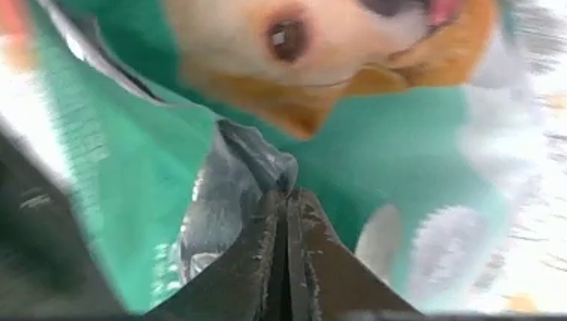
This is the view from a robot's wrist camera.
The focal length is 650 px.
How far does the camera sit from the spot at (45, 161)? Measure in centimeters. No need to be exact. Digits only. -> 48
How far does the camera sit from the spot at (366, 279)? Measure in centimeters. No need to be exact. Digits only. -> 9
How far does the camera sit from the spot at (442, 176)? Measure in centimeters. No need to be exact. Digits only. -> 22
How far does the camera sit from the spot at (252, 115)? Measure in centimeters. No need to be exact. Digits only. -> 19
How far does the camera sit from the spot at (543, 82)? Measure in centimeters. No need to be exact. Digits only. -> 42
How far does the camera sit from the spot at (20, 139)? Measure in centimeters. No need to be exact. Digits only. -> 49
